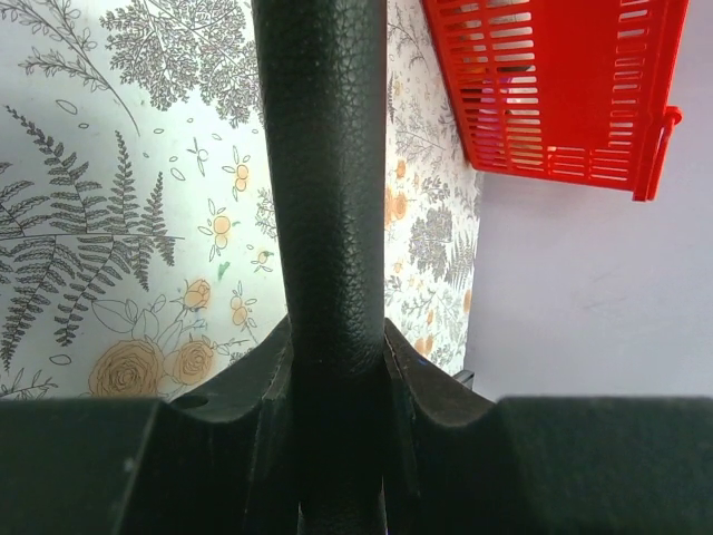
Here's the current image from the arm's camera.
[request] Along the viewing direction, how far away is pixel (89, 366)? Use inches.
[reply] 8.0
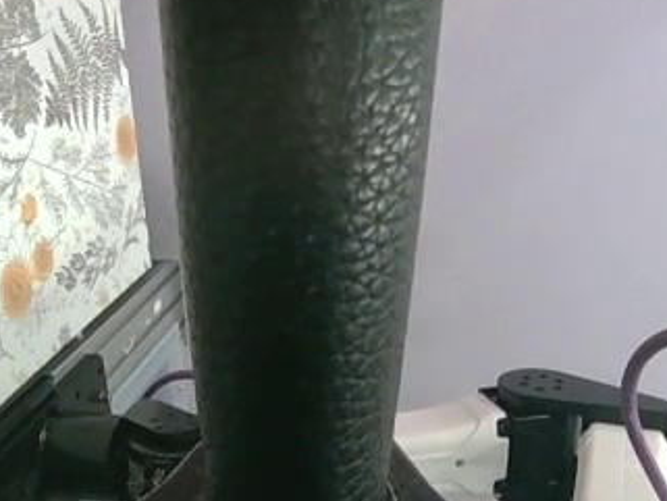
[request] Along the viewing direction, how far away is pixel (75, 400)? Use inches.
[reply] 23.7
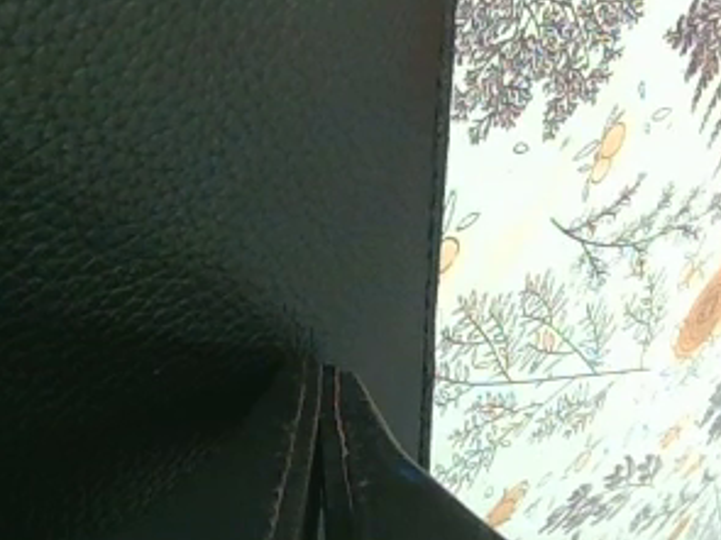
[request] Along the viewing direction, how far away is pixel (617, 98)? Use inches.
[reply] 9.0
